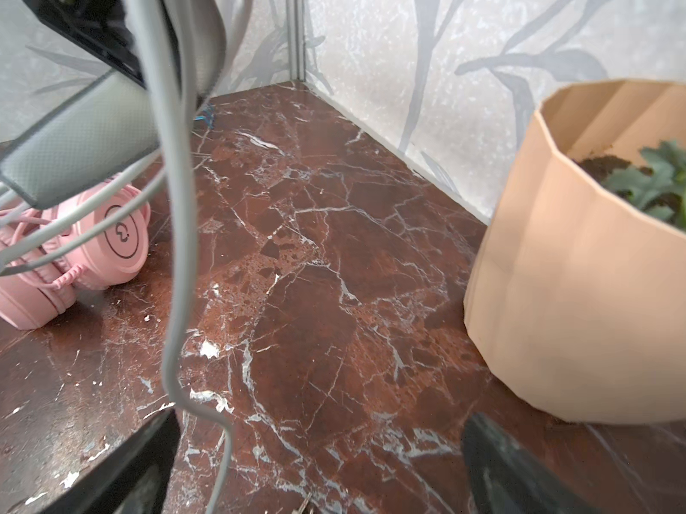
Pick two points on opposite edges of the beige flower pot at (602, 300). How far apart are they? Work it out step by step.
Actual size ≈ 22.8 cm
Edge pixels: (601, 82), (601, 421)
Apparent size = 421 - 82 = 339 px
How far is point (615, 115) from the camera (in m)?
0.23
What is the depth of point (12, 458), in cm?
22.3
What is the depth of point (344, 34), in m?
0.56
